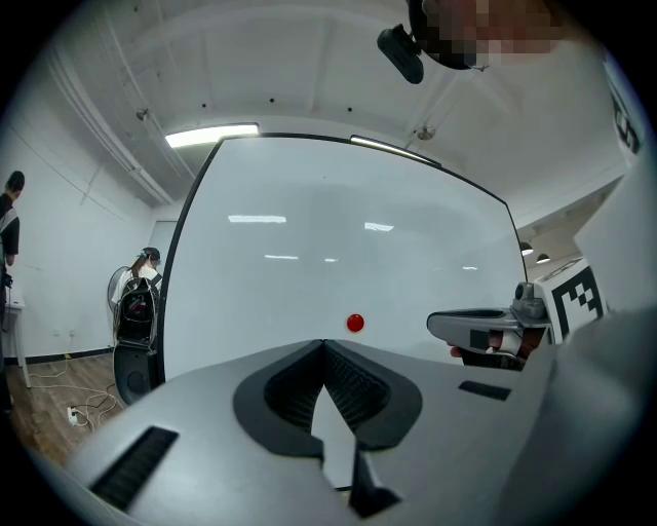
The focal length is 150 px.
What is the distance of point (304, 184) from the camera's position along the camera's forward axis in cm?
30.7

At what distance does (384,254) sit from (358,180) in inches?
7.22

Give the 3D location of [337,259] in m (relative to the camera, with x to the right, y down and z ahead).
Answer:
(0.015, -0.005, 0.272)

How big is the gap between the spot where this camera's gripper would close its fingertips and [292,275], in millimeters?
163

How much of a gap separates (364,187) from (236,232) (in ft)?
0.94

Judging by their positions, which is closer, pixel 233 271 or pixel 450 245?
pixel 233 271

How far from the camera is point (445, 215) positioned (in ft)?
1.13

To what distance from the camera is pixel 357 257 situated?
278 millimetres

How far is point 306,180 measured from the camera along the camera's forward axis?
1.017 feet

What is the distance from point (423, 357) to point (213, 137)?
234.9 cm

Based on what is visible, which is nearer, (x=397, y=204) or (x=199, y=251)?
(x=199, y=251)

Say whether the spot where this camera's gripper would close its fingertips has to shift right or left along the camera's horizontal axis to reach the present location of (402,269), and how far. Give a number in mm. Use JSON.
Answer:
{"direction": "right", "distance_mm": 136}

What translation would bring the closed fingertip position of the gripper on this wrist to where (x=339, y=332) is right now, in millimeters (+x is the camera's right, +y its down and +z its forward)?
(10, 61, 130)

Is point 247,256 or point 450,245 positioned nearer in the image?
point 247,256

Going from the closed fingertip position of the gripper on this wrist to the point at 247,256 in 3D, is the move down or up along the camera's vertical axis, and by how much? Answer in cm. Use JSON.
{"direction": "up", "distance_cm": 6.4}

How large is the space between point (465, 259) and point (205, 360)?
0.59 m

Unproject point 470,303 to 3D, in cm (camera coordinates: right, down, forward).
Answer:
(34.0, 9.8, 28.8)

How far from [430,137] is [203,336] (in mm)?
2158

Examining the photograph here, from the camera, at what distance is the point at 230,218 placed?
0.27 meters

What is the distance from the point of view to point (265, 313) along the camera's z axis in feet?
0.76

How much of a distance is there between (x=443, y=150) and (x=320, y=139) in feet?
10.26

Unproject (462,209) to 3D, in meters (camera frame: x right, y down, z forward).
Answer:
(0.406, -0.162, 0.370)

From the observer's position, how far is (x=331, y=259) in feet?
0.89

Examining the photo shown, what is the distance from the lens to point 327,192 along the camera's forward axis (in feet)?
1.01

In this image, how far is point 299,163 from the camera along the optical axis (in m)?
0.32
